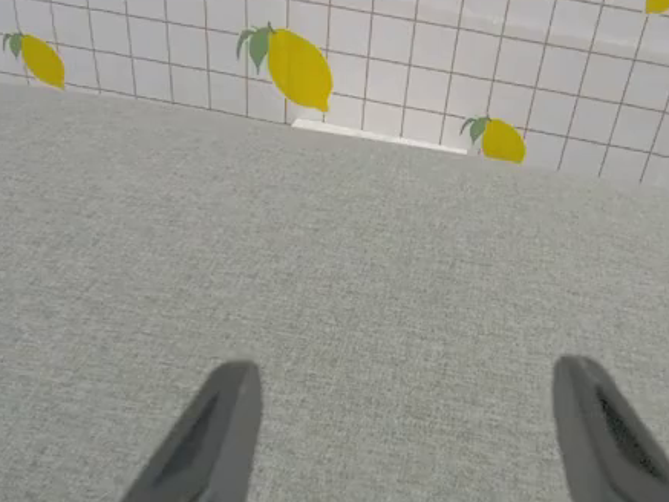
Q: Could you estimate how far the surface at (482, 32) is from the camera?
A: The camera is 85.7 cm from the surface at (482, 32).
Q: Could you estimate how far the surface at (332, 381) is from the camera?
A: Maybe 23.1 cm.
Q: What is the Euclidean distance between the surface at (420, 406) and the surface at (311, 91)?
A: Looks like 75.9 cm.
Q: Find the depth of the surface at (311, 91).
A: About 94.2 cm.
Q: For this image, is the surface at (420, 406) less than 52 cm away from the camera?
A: Yes.
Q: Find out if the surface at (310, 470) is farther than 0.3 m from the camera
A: No.
